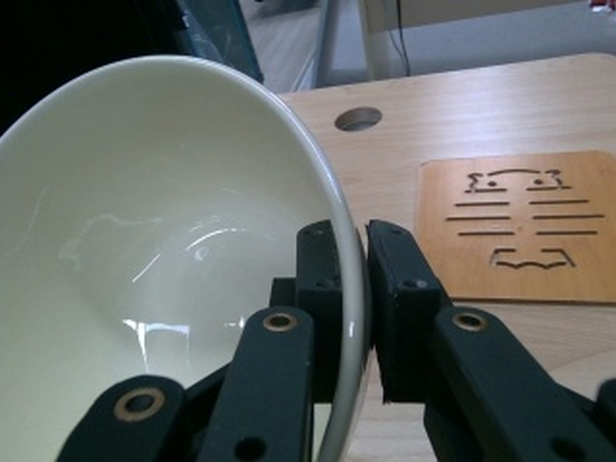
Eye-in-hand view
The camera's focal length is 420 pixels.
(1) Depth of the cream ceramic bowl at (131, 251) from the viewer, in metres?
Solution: ~0.179 metres.
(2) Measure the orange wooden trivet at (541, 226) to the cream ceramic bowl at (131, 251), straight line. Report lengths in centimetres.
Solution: ~24.2 centimetres.
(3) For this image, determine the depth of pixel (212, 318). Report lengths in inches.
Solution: ~6.6 inches.
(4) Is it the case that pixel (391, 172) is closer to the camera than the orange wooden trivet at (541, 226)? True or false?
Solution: False.
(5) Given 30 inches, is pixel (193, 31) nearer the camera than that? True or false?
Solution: False.
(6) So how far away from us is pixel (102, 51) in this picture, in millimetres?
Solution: ~1307 millimetres.
